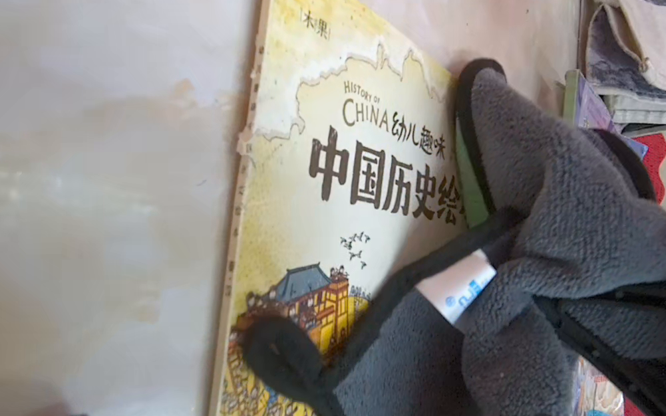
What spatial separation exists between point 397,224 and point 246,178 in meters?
0.09

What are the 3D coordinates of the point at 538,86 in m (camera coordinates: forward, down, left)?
(0.344, -0.088, -0.155)

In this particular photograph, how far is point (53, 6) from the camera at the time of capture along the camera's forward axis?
8.9cm

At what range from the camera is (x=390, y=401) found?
0.559ft

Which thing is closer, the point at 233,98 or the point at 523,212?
the point at 233,98

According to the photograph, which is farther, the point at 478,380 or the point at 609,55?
the point at 609,55

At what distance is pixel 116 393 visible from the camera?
10.5cm

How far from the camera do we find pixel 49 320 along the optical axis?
0.09m

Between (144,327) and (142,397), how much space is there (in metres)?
0.02

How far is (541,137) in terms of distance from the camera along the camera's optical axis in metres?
0.19

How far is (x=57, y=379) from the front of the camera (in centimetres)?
9.5

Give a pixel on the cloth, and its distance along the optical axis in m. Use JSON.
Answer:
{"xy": [473, 377], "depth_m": 0.176}

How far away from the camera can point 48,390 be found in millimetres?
94

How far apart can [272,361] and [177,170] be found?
0.200 feet

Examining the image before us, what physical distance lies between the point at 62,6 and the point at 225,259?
7.1 cm

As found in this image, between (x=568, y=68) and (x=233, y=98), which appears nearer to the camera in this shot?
(x=233, y=98)

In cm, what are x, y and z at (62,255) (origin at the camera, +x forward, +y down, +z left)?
(9.4, 0.9, 5.9)

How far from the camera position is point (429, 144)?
21.7 centimetres
